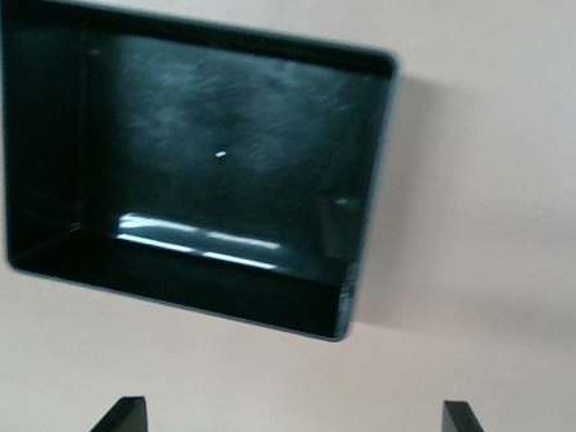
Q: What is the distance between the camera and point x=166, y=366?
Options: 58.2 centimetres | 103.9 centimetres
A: 58.2 centimetres
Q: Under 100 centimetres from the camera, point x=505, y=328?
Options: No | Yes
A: Yes
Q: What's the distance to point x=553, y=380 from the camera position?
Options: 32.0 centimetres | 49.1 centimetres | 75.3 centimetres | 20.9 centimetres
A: 49.1 centimetres
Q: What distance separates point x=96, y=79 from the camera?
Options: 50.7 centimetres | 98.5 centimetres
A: 50.7 centimetres
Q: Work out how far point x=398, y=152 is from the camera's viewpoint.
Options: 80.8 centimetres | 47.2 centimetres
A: 47.2 centimetres
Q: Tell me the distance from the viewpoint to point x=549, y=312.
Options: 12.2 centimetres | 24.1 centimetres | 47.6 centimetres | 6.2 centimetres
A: 47.6 centimetres
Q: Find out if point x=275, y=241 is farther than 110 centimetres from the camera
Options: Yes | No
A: No
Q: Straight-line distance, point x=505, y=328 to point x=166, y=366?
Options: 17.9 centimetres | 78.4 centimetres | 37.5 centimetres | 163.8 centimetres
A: 37.5 centimetres
